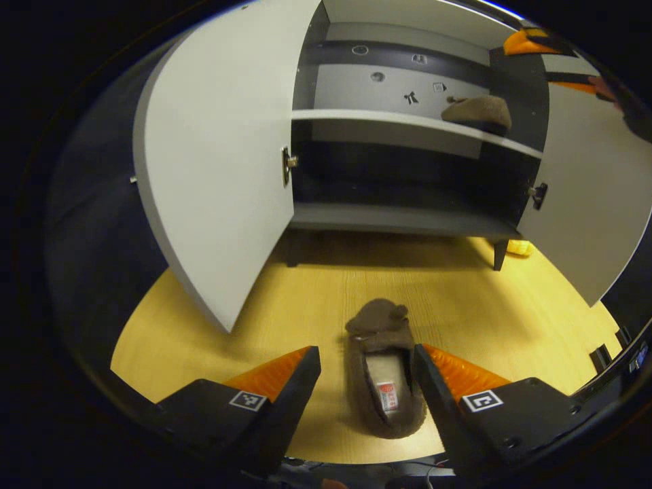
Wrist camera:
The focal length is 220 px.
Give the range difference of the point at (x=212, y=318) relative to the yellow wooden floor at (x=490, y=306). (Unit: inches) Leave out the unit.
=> -5.7
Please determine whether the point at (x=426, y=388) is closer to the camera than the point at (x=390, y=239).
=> yes
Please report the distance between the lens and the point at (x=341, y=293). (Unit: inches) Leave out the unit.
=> 14.5
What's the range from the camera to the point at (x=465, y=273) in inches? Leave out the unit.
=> 15.1
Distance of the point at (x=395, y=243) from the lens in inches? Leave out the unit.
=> 19.2
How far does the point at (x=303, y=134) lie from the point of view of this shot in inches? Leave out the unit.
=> 16.6
